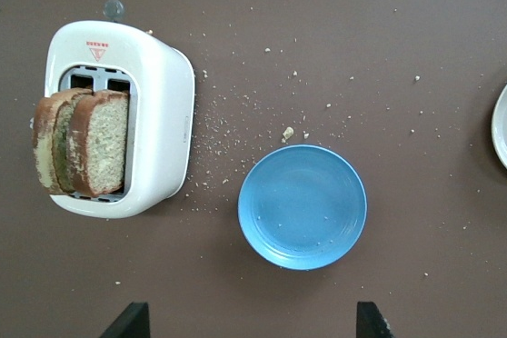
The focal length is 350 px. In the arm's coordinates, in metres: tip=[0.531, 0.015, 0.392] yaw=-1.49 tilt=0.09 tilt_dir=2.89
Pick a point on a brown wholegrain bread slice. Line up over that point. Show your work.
Brown wholegrain bread slice: pixel (54, 109)
Spot straight below the gripper: (277, 172)
Offset right in the image ≈ -0.202 m
Offset up in the image ≈ 0.099 m
Image right, in the arm's axes = (cos(yaw), sin(yaw)) = (cos(-1.49), sin(-1.49)) = (0.081, -0.997)
Image up, in the arm's axes = (-sin(yaw), cos(yaw)) = (0.997, 0.081)
Move = offset right × image right + offset up × image up = -0.202 × (0.081, -0.997) + 0.099 × (0.997, 0.081) = (0.082, 0.209) m
Goal = tip + move = (0.531, 0.015) + (0.082, 0.209) = (0.613, 0.224) m
Distance to move = √(0.082² + 0.209²) = 0.225 m
Lined up before the move (within 0.02 m)? 0.225 ≥ 0.02, so no
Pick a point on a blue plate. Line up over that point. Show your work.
Blue plate: pixel (303, 197)
Spot straight below the gripper: (277, 172)
Offset right in the image ≈ 0.040 m
Offset up in the image ≈ -0.042 m
Image right, in the arm's axes = (cos(yaw), sin(yaw)) = (cos(-1.49), sin(-1.49)) = (0.081, -0.997)
Image up, in the arm's axes = (-sin(yaw), cos(yaw)) = (0.997, 0.081)
Move = offset right × image right + offset up × image up = 0.040 × (0.081, -0.997) + (-0.042) × (0.997, 0.081) = (-0.039, -0.043) m
Goal = tip + move = (0.531, 0.015) + (-0.039, -0.043) = (0.492, -0.028) m
Distance to move = √((-0.039)² + (-0.043)²) = 0.058 m
Lined up before the move (within 0.02 m)? 0.058 ≥ 0.02, so no
